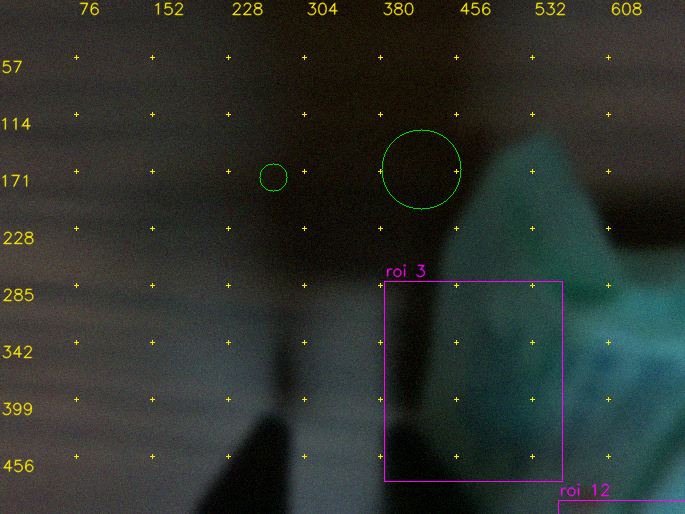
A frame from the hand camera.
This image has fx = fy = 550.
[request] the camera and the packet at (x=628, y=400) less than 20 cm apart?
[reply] Yes.
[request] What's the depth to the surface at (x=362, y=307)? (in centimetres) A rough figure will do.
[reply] 9
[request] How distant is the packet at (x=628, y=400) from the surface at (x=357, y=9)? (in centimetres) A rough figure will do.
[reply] 7
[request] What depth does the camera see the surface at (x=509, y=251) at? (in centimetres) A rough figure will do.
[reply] 8
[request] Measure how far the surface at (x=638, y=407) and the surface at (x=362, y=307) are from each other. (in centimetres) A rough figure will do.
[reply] 5
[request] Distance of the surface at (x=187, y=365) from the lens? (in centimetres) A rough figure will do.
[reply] 10
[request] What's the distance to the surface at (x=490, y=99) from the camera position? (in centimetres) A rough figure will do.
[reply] 8
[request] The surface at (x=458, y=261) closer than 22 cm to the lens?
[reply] Yes.
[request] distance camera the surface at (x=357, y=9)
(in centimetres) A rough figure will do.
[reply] 7
